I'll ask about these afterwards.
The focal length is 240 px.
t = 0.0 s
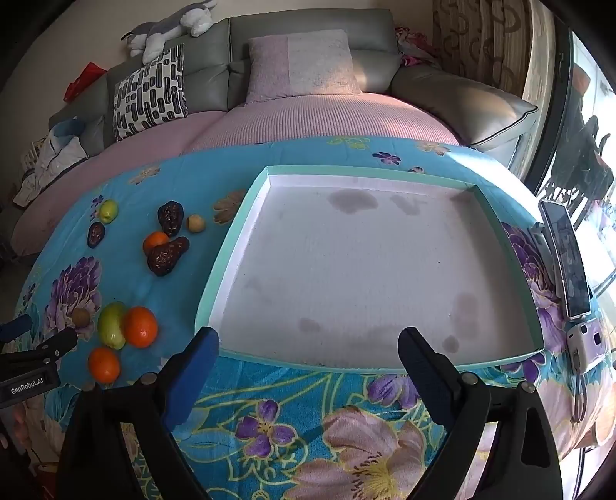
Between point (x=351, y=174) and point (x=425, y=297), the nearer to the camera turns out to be point (x=425, y=297).
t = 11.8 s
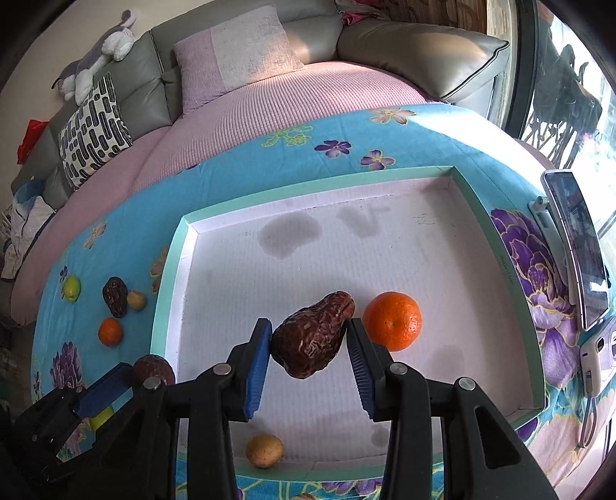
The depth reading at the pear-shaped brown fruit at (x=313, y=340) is 11 centimeters.
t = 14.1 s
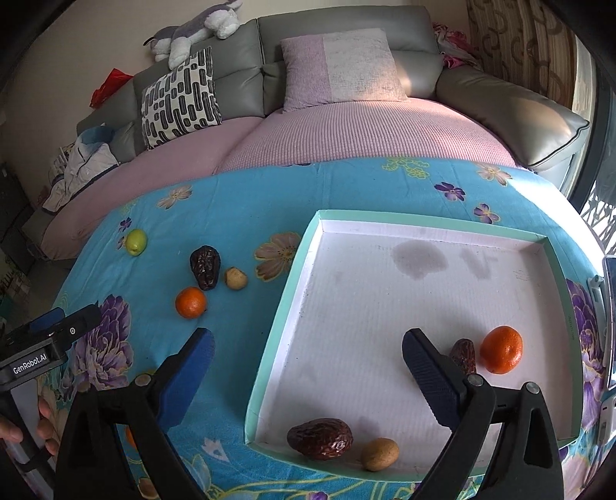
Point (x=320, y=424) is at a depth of 13 centimeters.
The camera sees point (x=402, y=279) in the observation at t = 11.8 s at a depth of 18 centimeters.
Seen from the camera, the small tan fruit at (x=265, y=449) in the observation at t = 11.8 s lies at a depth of 12 centimeters.
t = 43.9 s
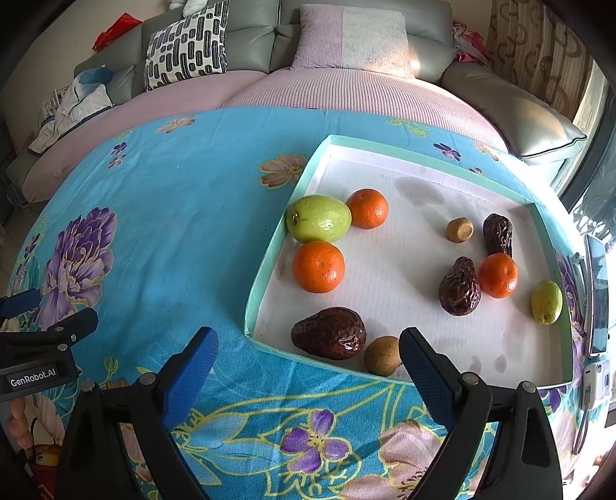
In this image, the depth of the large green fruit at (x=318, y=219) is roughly 16 centimeters.
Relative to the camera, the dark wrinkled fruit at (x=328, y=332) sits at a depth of 13 centimeters.
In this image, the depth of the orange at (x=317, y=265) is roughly 15 centimeters.
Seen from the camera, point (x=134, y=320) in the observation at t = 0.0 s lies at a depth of 17 centimeters.
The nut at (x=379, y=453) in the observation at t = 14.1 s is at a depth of 11 centimeters.
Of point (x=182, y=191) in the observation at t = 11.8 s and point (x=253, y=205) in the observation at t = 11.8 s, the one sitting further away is point (x=182, y=191) in the observation at t = 11.8 s.
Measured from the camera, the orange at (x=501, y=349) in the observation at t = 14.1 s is 12 centimeters away.
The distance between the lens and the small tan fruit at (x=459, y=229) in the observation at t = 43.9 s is 18 centimeters.
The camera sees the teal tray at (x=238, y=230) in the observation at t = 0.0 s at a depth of 23 centimeters.
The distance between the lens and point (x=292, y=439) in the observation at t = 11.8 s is 13 centimeters.
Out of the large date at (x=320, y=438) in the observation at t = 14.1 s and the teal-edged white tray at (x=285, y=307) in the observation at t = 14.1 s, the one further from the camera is the teal-edged white tray.
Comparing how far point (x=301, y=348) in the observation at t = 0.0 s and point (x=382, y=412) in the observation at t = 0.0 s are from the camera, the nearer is point (x=382, y=412) in the observation at t = 0.0 s.
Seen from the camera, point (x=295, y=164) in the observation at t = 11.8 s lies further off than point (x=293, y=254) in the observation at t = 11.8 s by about 7 centimeters.
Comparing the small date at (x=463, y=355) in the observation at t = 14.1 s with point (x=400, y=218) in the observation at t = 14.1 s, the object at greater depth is point (x=400, y=218) in the observation at t = 14.1 s.
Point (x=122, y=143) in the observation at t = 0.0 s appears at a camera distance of 65 centimeters.
